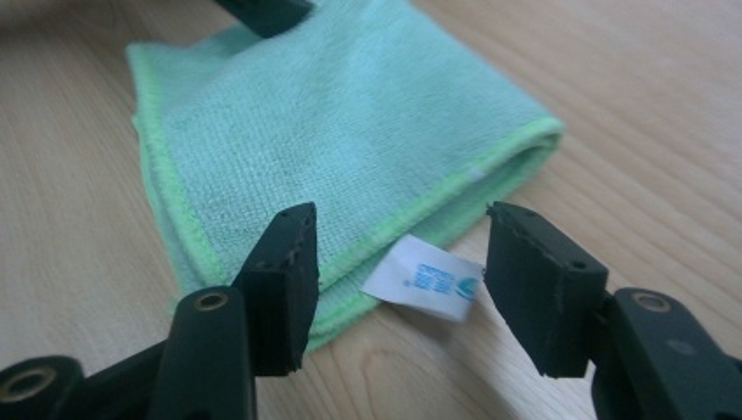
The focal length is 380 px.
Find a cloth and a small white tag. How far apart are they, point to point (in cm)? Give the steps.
Cloth: pixel (350, 116), depth ≈ 12.8 cm
Small white tag: pixel (424, 279), depth ≈ 11.4 cm
Difference across the image ≈ 5.7 cm
Depth difference = 12.8 − 11.4 = 1.4 cm
Total distance = √(difference across the image² + depth difference²) = √(5.7² + 1.4²) = 5.9 cm
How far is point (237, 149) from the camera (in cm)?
11.3
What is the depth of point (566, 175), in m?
0.139
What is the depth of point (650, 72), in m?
0.159
